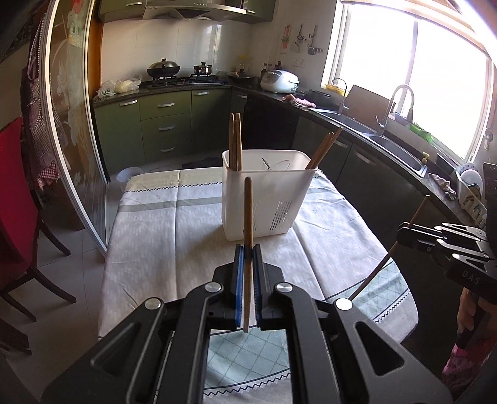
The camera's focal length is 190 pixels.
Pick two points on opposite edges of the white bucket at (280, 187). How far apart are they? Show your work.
True size: about 15.9 cm
Edge pixels: (268, 149), (268, 235)
Apparent size = 235 - 149 = 86 px
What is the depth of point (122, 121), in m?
1.236
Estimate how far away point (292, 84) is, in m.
1.383
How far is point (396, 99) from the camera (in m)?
0.916
